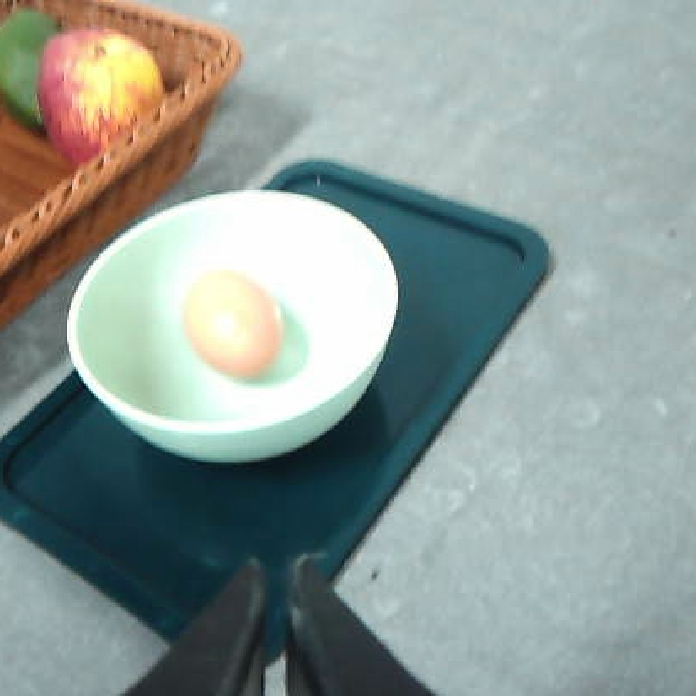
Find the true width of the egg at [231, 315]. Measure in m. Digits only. 0.052
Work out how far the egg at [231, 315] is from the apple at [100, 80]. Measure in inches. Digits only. 6.4
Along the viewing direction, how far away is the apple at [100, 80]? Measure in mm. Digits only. 397
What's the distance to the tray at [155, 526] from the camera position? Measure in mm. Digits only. 316
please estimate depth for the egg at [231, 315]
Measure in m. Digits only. 0.332
